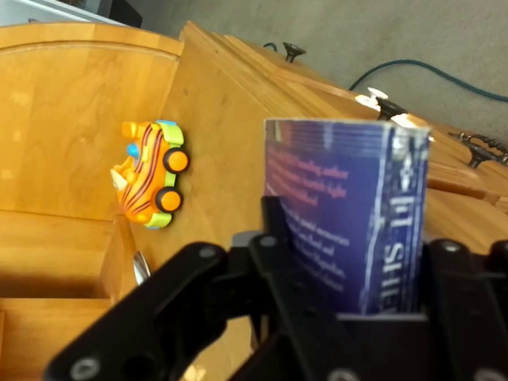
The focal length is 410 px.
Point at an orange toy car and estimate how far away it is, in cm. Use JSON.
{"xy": [143, 177], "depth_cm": 43.9}
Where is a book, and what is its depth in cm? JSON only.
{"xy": [346, 165], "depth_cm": 11.5}
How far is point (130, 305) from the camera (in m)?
0.097
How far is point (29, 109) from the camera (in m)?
0.494
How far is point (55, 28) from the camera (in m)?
0.460
